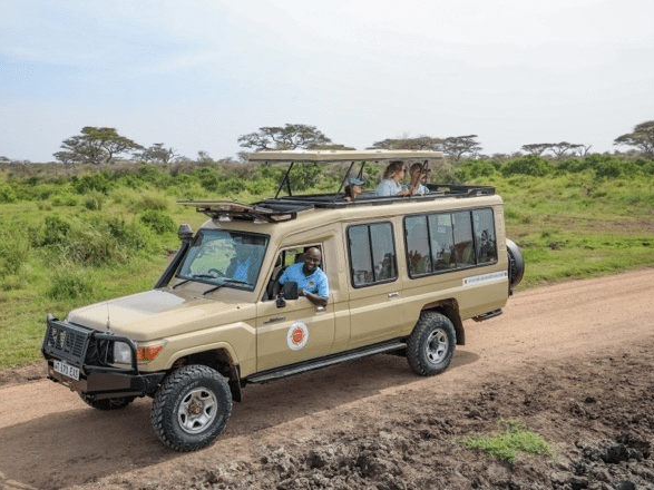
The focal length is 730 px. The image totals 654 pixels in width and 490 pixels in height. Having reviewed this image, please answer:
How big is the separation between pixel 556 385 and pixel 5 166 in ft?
184

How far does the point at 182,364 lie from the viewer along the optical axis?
679cm

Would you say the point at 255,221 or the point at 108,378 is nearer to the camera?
the point at 108,378

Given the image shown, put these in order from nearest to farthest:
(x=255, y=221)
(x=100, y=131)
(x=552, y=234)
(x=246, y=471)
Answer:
(x=246, y=471), (x=255, y=221), (x=552, y=234), (x=100, y=131)

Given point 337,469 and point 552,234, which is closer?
point 337,469

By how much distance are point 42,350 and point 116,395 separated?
43.6 inches

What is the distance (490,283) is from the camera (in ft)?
30.9

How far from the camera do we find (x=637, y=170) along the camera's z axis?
121 feet

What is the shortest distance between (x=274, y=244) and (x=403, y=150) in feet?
7.36

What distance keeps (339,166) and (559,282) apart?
770cm

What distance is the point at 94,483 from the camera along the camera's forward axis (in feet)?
19.9

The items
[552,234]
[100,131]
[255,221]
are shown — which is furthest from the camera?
[100,131]

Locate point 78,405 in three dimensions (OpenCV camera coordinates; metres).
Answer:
(-2.74, 1.77, 7.97)

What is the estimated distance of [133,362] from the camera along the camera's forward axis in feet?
20.8

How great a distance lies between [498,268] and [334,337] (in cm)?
286

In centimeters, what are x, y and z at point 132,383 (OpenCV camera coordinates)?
(-170, 121, 633)

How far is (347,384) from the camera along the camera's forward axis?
8624 millimetres

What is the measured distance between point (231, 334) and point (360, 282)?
1.78m

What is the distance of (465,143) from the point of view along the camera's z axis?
61786mm

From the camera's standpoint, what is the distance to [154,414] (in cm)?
641

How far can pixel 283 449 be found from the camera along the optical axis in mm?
6622

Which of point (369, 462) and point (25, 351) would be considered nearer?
point (369, 462)

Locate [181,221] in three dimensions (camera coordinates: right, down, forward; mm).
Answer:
(-4504, -739, 22396)
